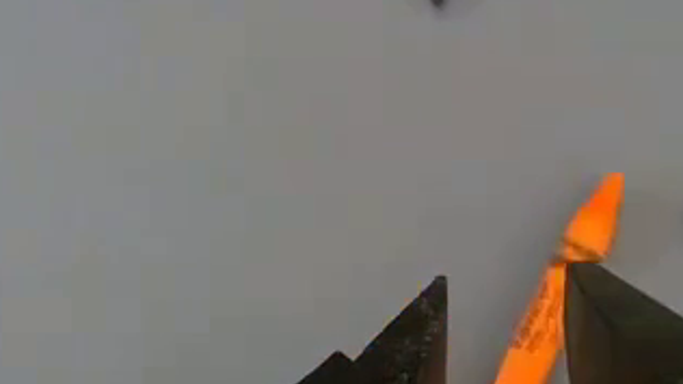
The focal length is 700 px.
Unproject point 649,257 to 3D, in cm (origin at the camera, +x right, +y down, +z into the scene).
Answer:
(6.1, 1.3, 13.3)

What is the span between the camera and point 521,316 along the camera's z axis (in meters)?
0.14

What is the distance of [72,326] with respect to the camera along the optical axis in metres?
0.15

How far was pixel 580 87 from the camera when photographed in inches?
5.84

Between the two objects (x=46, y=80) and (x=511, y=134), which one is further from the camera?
(x=46, y=80)

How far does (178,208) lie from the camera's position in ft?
0.52

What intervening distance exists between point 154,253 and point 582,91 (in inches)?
3.89

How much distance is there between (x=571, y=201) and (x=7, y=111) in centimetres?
13.3

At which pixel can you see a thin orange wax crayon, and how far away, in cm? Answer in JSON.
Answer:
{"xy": [519, 380], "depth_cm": 12.6}

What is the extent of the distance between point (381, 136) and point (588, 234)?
49 mm

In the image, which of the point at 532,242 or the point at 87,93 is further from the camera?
the point at 87,93

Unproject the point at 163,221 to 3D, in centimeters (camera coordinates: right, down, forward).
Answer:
(-3.8, 0.6, 15.7)

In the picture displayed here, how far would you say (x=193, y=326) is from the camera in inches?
5.82

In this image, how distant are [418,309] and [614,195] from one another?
2.68 inches

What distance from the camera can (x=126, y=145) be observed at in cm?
16.6

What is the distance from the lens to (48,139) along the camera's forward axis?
17.0cm

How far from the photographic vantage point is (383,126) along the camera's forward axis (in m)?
0.15

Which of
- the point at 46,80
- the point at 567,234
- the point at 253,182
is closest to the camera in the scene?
the point at 567,234
